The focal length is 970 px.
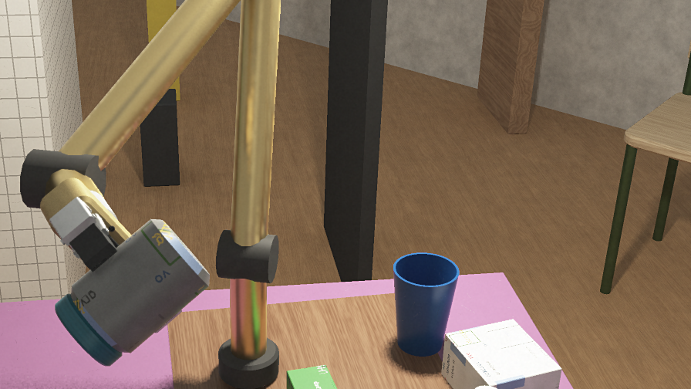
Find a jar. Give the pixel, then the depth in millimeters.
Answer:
(132, 293), 700 millimeters

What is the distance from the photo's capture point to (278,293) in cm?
136.0

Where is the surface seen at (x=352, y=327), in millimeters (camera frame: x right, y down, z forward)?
(9, 177, 1291)

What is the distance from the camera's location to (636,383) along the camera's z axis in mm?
2257

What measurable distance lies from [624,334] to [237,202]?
1.611 m

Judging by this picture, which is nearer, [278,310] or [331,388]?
[331,388]

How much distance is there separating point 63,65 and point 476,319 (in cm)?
137.3

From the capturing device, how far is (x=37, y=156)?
0.897 meters

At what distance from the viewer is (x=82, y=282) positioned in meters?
0.712

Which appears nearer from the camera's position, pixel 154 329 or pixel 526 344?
pixel 154 329

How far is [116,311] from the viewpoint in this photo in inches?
27.48

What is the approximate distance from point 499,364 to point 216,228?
1.805 metres

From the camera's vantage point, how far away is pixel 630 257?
2783 mm

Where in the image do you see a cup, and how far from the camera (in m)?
[423,302], 1.191 m

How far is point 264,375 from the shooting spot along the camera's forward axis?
3.807 feet

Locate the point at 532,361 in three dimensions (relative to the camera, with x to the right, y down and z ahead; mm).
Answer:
(219, 195, 1136)

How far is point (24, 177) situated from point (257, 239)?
294 millimetres

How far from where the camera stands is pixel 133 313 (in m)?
0.702

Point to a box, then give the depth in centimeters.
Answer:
(497, 359), 113.7 centimeters

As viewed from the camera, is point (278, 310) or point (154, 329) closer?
point (154, 329)
